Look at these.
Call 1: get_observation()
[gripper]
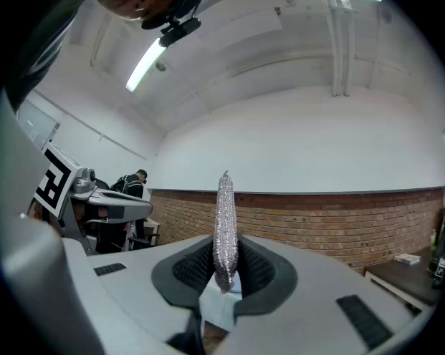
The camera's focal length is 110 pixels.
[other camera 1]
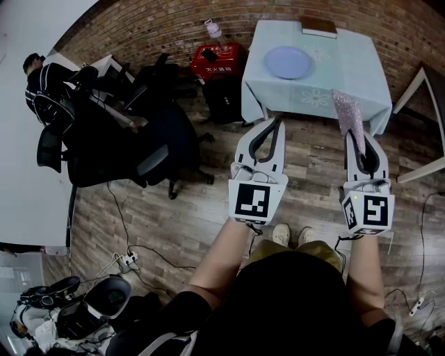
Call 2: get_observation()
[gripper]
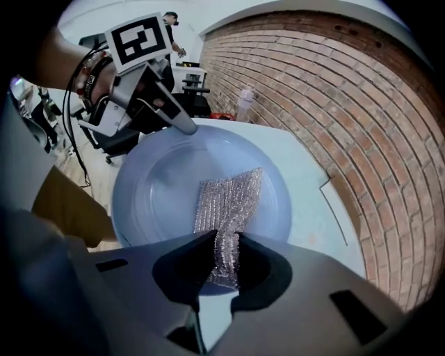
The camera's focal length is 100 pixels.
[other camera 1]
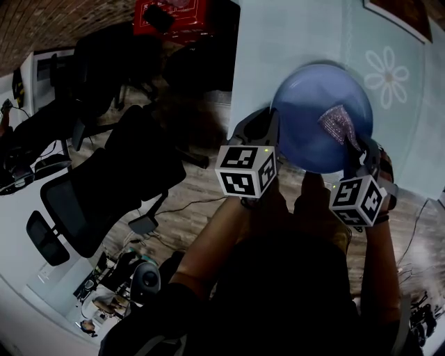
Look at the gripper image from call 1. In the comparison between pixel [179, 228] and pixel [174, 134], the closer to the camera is pixel [179, 228].
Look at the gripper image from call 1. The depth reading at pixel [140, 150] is 2.3 meters.
